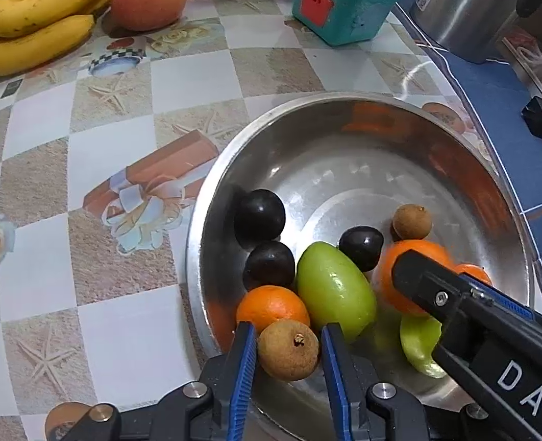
Out of the brown longan seen at 288,349 and the steel bowl seen at 382,103, the one further from the camera is the steel bowl.
Out of the spot at 168,94 and the spot at 464,320, the one further from the camera is the spot at 168,94.
Out of the spot at 33,175 and the spot at 273,385, the one further from the camera is the spot at 33,175.
Out of the spot at 377,68 and the spot at 320,176, the one further from the camera is the spot at 377,68.
The range from the camera to the spot at 84,198 is 17.8cm.
